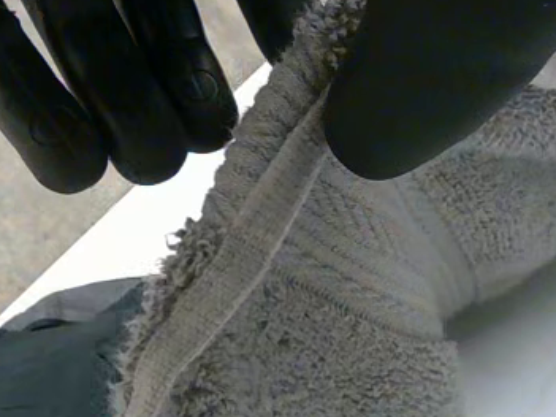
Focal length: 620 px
1. Estimate how far from the lens the surface at (92, 367) is. Roughly is fine.
0.32m.
2. Camera-to-surface at (41, 332) range? Roughly is fine.
0.40m.
3. is the surface at (62, 355) more distant from the lens than the surface at (43, 279)
True or false?
False.
4. i need the depth for the surface at (16, 298)
Roughly is fine.
0.68m.
5. What's the spatial distance between the surface at (16, 298) and the surface at (41, 332)? Roughly is fine.
0.32m.
